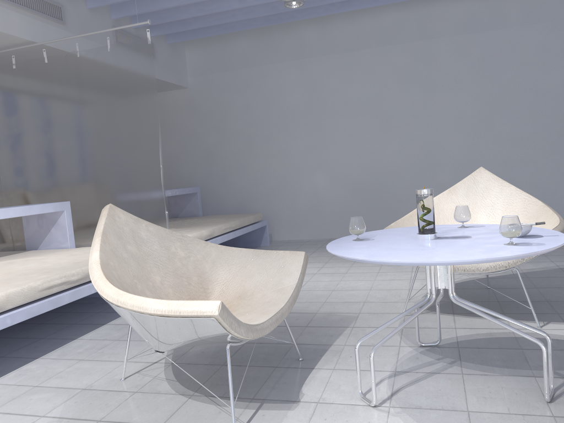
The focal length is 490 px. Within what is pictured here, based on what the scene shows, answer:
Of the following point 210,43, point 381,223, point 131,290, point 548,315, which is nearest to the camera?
point 131,290

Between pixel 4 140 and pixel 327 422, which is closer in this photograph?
pixel 327 422

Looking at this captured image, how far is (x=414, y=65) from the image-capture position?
5.40 meters

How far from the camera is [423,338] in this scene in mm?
2282

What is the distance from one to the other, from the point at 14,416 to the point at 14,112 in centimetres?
278

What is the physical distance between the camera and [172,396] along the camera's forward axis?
1.89m

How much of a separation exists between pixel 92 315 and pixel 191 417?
1764mm

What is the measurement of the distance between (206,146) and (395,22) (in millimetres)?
2667

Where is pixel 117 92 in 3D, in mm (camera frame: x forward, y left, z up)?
(3570, 1202, 867)

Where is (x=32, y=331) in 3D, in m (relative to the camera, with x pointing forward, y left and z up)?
(2.95, 1.51, -0.73)

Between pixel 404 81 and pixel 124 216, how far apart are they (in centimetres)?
422

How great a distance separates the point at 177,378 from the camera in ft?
6.78

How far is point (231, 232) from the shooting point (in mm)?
4721

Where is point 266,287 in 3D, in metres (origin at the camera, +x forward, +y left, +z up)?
(2.09, 0.06, -0.33)

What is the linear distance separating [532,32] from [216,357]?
472 cm

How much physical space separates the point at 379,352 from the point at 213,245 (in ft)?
2.92

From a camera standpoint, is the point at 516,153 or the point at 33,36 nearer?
the point at 33,36

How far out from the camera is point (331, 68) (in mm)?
5663

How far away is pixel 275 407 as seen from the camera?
1.73 metres

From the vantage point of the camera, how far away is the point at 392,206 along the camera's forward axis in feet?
18.4

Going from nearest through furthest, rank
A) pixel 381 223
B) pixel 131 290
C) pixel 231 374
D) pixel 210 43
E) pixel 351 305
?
1. pixel 231 374
2. pixel 131 290
3. pixel 351 305
4. pixel 381 223
5. pixel 210 43

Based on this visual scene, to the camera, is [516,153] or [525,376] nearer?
[525,376]

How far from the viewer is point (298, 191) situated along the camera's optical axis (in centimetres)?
592
